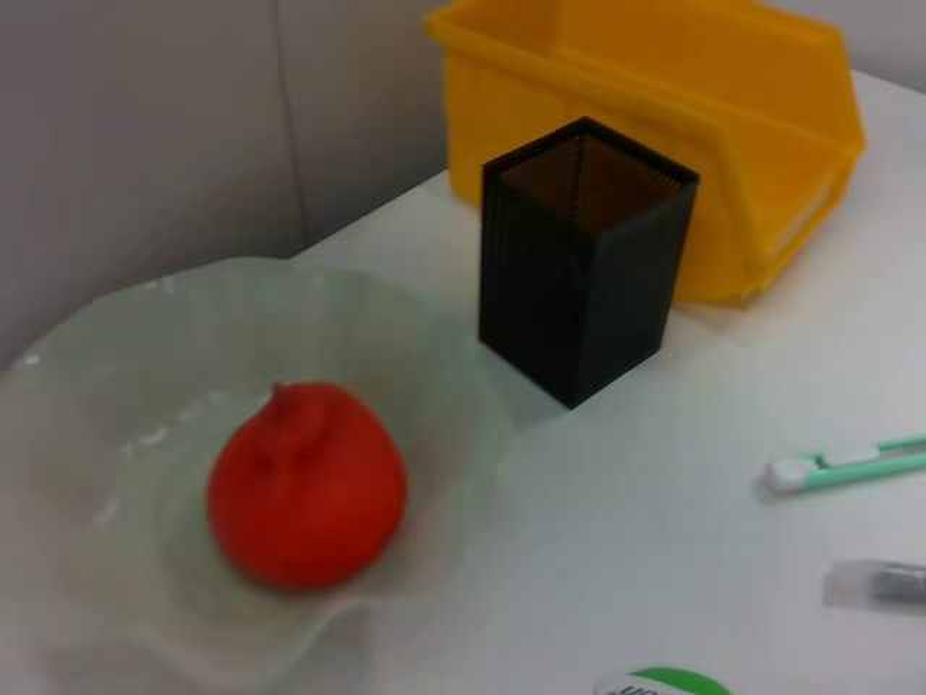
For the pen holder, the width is 9.7 cm.
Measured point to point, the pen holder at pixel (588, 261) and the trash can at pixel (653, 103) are 9.9 cm apart.
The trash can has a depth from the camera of 42.0 cm.
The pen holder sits 37.3 cm from the camera.
